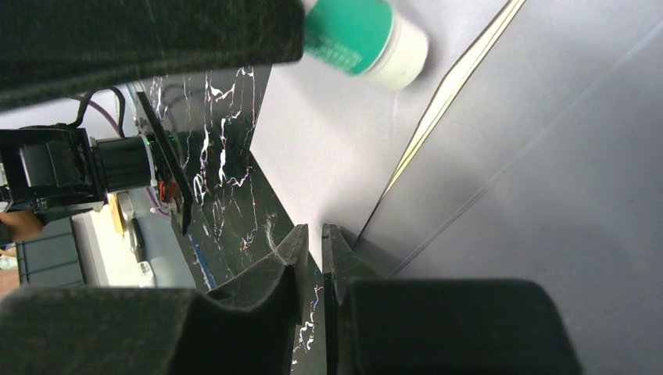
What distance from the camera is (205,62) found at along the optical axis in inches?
2.41

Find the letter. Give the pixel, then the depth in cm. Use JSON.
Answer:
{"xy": [453, 86], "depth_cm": 9.2}

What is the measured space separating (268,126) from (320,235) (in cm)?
6.6

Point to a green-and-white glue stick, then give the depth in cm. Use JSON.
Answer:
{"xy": [363, 36], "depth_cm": 7.2}

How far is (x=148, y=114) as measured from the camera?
1.340 feet

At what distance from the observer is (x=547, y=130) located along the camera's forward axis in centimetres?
7.7

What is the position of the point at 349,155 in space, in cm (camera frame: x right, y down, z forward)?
(0.7, -1.4, 13.3)

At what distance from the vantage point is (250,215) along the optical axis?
0.744 feet

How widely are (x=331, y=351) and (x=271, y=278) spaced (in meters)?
0.111

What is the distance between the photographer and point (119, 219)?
0.736 meters

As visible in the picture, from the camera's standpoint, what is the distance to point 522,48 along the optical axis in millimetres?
78

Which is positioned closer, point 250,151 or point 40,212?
point 250,151

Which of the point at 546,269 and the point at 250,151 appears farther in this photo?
the point at 250,151

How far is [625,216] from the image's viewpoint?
2.74 inches

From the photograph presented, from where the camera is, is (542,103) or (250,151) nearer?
(542,103)

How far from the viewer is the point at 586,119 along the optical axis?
0.071 meters

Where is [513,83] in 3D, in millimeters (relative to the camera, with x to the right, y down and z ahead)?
(44, -26, 81)

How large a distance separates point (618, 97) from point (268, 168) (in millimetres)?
155

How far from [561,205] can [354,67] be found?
2.28 inches
